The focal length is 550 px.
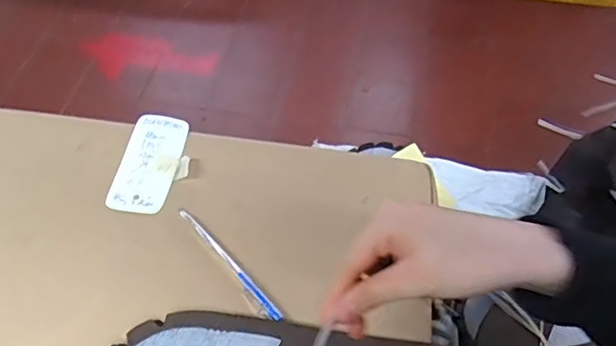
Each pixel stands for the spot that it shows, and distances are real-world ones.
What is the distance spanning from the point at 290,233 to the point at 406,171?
0.116 metres

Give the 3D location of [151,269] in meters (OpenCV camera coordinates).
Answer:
(-0.127, 0.078, 0.447)

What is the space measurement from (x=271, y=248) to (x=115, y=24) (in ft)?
4.729

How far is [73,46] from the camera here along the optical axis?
167.9 centimetres

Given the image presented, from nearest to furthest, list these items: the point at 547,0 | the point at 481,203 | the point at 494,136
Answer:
the point at 481,203
the point at 494,136
the point at 547,0

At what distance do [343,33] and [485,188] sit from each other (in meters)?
0.745

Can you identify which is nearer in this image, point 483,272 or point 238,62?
point 483,272

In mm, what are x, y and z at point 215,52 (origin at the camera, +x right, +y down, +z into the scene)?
(-276, -361, 1650)

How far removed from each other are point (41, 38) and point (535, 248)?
175.0 centimetres

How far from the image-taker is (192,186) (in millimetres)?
486

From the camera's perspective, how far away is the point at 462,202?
1165mm

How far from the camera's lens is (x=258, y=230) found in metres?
0.461

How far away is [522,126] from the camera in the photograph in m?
1.553

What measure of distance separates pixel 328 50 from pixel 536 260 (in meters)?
1.457

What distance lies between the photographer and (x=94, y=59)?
165.0 centimetres

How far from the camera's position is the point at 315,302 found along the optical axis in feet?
1.378

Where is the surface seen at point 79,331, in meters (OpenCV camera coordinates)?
(-0.173, 0.120, 0.417)

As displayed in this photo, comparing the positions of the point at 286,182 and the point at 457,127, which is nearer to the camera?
the point at 286,182

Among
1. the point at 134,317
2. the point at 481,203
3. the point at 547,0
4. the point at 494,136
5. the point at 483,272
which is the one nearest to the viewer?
the point at 483,272

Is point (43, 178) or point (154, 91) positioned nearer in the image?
point (43, 178)

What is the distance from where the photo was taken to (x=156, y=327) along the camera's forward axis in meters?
0.388

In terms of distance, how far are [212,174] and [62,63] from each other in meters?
1.377

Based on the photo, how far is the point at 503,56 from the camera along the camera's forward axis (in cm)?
166.4
